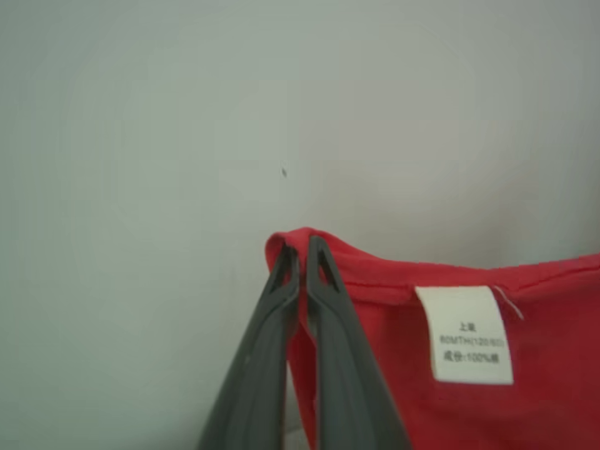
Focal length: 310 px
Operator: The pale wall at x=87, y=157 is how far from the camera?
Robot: The pale wall at x=87, y=157 sits about 0.233 meters away.
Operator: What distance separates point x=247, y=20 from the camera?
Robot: Roughly 0.228 meters.
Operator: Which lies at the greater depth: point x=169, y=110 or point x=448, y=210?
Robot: Point x=448, y=210 is further away.
